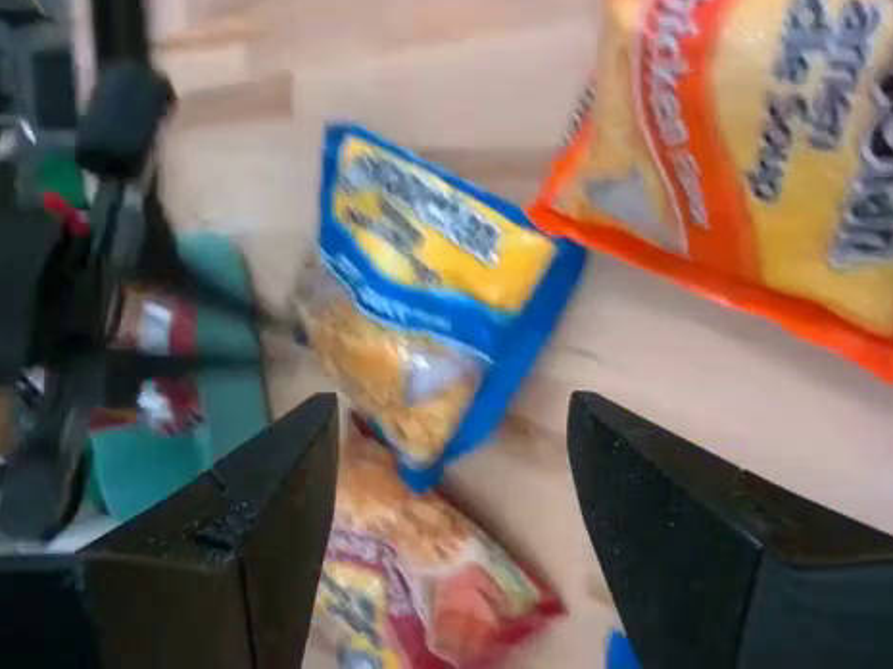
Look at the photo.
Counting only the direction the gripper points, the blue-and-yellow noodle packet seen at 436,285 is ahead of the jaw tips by 0.144 m.
